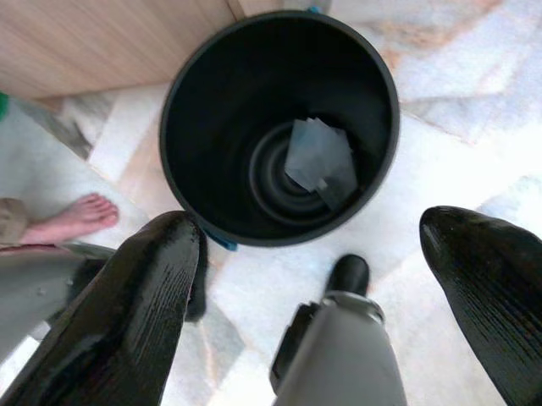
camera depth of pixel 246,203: 24 in.
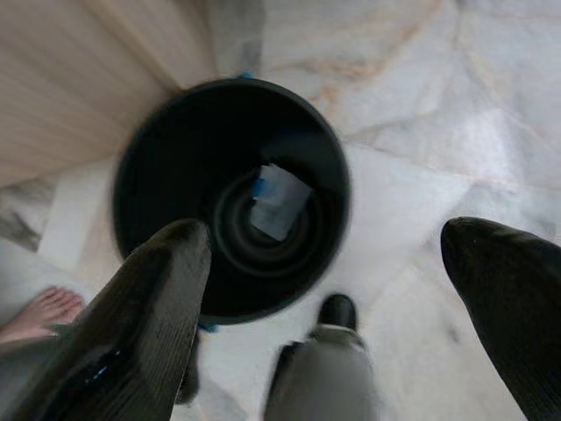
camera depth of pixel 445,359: 24 in.
